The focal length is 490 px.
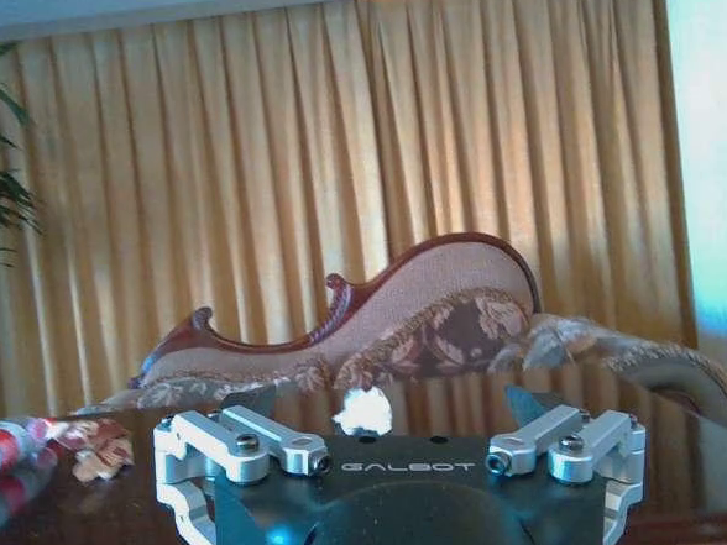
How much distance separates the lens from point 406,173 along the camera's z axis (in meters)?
2.509

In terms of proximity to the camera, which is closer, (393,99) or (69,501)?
(69,501)

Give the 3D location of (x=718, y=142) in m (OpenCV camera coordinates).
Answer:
(1.347, -0.493, 1.812)

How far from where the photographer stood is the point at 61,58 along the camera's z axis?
8.269ft

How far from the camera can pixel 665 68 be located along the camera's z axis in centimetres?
242.7

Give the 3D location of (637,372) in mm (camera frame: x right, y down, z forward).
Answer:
(620, 227, 1077)

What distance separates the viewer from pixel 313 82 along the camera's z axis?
2.491m

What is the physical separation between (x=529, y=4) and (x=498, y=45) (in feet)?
0.851

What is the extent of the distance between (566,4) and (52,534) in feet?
9.578

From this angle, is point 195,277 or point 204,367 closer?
point 204,367

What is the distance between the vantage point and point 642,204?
2473mm

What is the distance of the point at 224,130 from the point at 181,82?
0.336 metres

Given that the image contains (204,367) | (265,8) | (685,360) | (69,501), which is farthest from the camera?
(265,8)

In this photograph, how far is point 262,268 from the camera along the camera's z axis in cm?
251.3

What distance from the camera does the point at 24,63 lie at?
2523 millimetres

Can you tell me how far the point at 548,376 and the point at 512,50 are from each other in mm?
2227

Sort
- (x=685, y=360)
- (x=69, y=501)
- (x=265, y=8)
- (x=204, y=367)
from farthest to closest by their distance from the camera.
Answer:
(x=265, y=8)
(x=204, y=367)
(x=685, y=360)
(x=69, y=501)

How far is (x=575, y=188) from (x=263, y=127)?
5.375ft

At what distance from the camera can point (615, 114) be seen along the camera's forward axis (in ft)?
8.131

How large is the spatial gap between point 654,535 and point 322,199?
226.2cm

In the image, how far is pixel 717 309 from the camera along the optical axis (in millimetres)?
1913

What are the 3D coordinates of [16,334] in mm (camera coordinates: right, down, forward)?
(-1835, 328, 2544)

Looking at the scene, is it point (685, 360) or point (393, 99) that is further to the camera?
point (393, 99)
